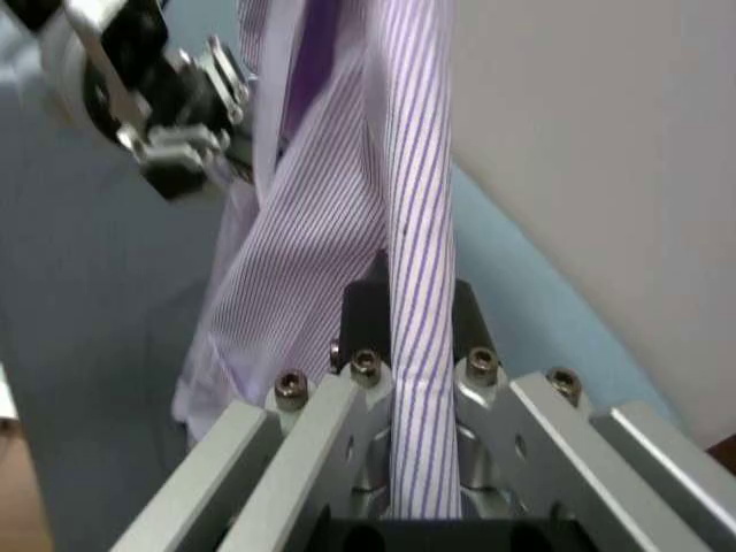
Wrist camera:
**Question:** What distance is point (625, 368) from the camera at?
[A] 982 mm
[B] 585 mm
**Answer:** [B] 585 mm

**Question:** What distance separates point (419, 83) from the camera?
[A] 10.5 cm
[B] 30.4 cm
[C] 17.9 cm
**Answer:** [A] 10.5 cm

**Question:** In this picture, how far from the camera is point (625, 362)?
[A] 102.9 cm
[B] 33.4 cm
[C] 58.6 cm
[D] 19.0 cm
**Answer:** [C] 58.6 cm

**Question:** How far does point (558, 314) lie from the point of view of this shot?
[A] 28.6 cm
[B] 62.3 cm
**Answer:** [B] 62.3 cm

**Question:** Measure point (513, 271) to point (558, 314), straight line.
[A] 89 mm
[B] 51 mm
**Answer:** [A] 89 mm

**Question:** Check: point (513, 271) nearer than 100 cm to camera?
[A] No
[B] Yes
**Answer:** [B] Yes

